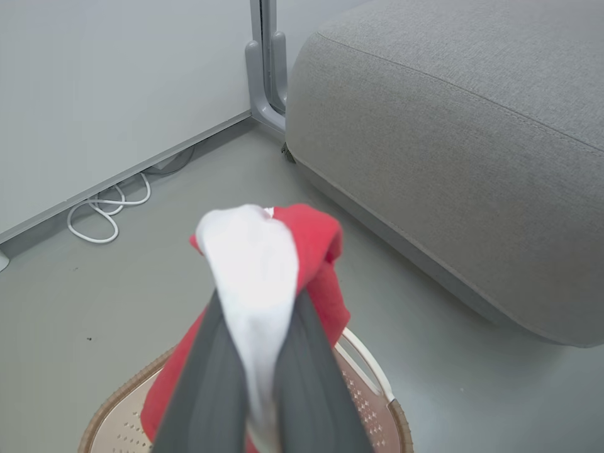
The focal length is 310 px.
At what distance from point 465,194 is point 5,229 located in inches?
29.83

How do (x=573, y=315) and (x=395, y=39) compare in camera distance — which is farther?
(x=395, y=39)

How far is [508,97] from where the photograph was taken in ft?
1.042

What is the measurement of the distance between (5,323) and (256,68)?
72.8 cm

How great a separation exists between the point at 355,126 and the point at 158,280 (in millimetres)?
433

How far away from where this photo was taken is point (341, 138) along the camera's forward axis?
1.538 ft

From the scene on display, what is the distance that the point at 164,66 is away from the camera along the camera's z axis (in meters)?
0.554

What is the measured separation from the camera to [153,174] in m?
0.717

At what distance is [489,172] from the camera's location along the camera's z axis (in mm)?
333

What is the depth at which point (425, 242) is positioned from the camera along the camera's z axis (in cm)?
44.8

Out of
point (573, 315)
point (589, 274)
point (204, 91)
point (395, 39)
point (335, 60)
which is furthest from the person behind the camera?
point (204, 91)

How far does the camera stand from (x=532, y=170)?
30.6 cm

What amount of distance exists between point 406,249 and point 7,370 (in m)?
0.670

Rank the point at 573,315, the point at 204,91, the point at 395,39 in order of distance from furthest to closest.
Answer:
the point at 204,91 > the point at 395,39 > the point at 573,315

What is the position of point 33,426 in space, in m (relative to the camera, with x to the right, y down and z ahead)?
(-0.386, 0.292, 0.390)

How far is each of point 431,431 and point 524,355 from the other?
192mm

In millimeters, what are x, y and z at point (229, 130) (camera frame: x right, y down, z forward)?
(-201, -270, 840)

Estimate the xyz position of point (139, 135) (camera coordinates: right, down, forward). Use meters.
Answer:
(-0.335, -0.189, 0.598)

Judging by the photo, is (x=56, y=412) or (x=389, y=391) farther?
(x=56, y=412)

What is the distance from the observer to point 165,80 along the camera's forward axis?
1.875 feet

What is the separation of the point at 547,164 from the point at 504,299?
173 millimetres

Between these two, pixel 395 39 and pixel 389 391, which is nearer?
pixel 389 391

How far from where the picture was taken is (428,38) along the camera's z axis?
0.380m
